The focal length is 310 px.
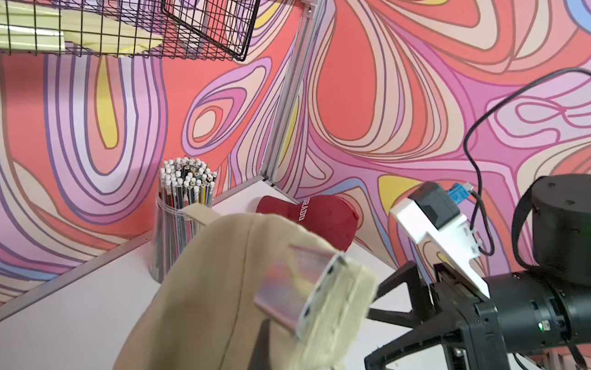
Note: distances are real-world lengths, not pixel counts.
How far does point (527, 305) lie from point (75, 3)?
0.526 m

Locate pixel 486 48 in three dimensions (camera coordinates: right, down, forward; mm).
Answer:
(346, -235, 571)

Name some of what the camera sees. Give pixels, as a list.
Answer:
- shiny metal buckle [290,289]

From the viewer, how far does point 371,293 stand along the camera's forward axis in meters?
0.084

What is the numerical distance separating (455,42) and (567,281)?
1.535ft

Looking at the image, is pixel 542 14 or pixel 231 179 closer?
pixel 542 14

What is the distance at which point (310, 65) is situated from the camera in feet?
2.481

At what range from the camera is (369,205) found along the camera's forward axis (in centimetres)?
78.7

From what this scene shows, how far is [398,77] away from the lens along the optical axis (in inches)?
26.00

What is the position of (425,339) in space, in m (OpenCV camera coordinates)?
(0.096, 0.108, 0.247)

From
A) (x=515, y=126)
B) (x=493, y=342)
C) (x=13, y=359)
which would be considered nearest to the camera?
(x=493, y=342)

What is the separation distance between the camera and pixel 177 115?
538 mm

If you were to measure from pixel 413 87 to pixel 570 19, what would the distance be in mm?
247

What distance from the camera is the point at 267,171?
0.911m

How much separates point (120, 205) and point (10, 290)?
0.583 ft

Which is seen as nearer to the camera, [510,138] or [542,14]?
[542,14]

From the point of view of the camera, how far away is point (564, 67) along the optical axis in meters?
0.527

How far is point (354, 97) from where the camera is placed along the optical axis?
2.371 ft
